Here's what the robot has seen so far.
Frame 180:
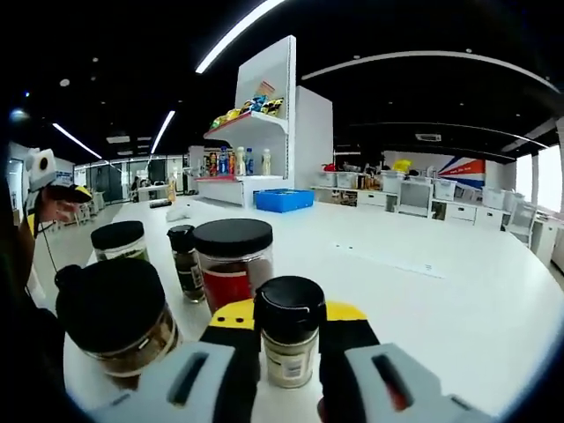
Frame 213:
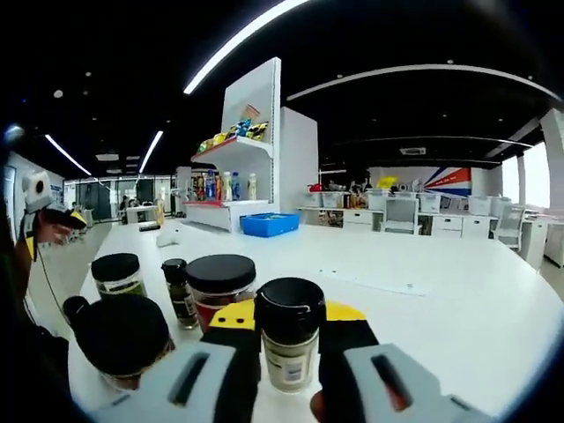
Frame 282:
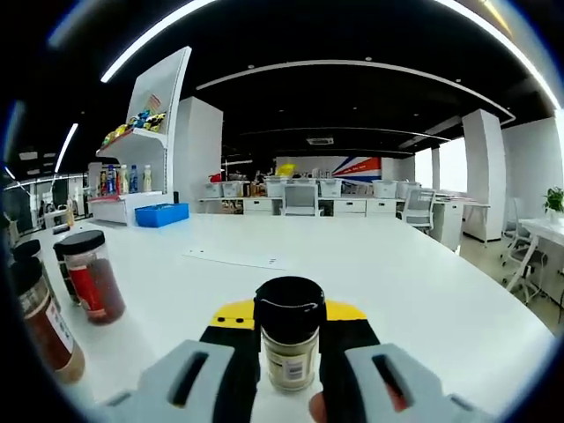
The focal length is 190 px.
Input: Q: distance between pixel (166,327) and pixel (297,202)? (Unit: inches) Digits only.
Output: 85.5
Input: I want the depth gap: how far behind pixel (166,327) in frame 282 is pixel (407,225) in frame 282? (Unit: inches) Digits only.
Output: 21.0
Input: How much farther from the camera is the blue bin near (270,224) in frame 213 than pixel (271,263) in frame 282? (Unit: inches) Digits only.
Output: 19.2
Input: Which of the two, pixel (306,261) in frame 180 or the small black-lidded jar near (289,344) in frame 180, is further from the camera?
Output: pixel (306,261) in frame 180
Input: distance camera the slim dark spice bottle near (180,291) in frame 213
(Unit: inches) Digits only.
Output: 8.5
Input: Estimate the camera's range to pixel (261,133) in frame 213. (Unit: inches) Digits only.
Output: 47.0
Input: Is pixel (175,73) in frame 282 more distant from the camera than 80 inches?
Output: nope
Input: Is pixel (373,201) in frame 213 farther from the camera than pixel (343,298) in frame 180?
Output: yep
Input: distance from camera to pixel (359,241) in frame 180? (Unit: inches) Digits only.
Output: 19.0
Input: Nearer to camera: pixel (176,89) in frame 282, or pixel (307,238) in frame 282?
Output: pixel (307,238) in frame 282
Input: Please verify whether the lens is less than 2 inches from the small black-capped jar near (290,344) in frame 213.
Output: nope
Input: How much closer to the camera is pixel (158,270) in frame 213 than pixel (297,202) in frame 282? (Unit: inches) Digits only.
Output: 74.3
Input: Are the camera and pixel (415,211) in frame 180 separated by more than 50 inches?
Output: yep
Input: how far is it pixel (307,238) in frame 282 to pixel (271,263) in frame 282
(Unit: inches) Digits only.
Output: 8.4
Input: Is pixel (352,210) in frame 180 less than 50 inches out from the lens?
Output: yep
